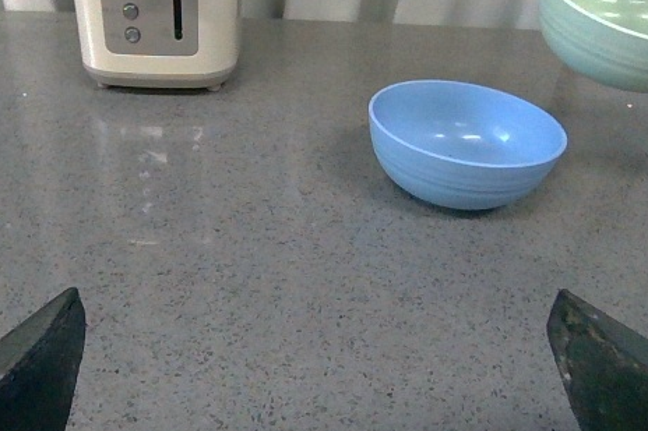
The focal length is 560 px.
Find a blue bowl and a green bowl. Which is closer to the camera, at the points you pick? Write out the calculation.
Blue bowl: at (465, 145), depth ~ 44.1 cm
Green bowl: at (605, 23), depth ~ 34.5 cm
Depths: 34.5 < 44.1
Closer to the camera: green bowl
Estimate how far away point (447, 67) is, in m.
0.641
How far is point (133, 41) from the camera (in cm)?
50.1
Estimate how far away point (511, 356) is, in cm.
28.2
